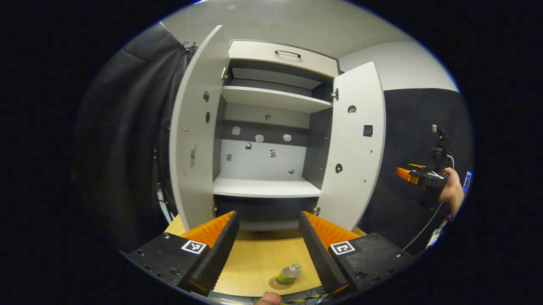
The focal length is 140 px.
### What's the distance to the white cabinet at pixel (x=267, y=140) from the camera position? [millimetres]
747

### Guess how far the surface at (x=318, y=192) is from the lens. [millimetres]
549

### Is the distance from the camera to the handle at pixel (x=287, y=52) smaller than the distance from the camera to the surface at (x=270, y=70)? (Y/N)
Y

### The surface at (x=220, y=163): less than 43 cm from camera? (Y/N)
N

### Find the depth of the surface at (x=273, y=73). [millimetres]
536

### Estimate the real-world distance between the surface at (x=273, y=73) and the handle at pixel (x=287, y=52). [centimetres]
15

